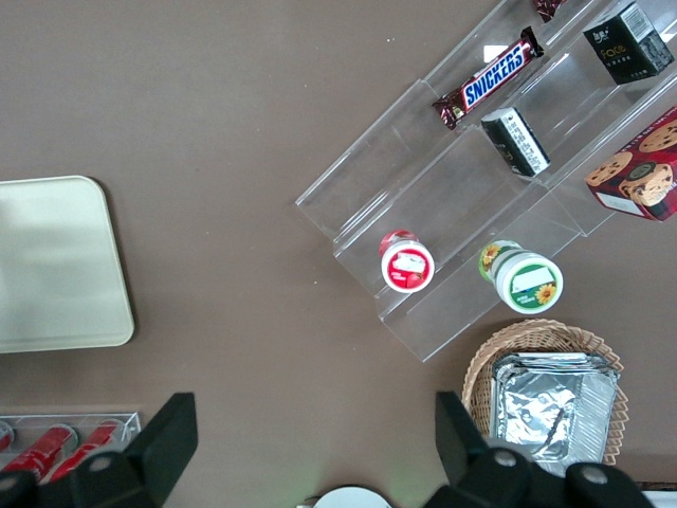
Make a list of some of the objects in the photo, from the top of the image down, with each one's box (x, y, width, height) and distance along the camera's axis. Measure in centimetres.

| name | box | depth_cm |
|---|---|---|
| clear acrylic display stand | [296, 0, 381, 361] | 57.9 |
| chocolate bar | [433, 26, 111, 103] | 47.2 |
| small black box | [481, 108, 69, 69] | 41.4 |
| red white round container | [380, 230, 55, 63] | 38.2 |
| white round object | [492, 252, 72, 62] | 35.0 |
| wicker basket | [462, 320, 166, 145] | 62.0 |

